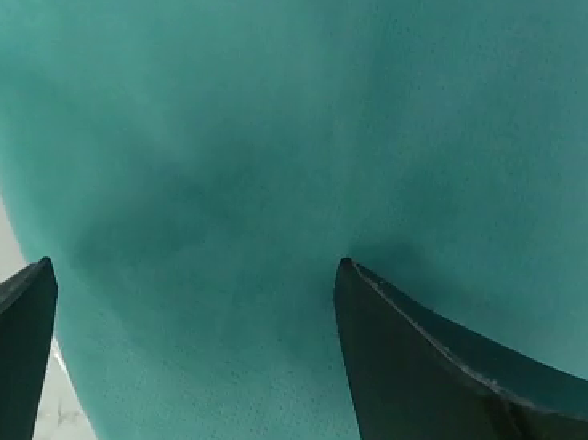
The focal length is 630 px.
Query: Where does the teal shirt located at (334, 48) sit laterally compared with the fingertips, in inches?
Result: 1.3 in right.
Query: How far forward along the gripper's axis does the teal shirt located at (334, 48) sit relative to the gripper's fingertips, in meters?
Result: 0.044 m.
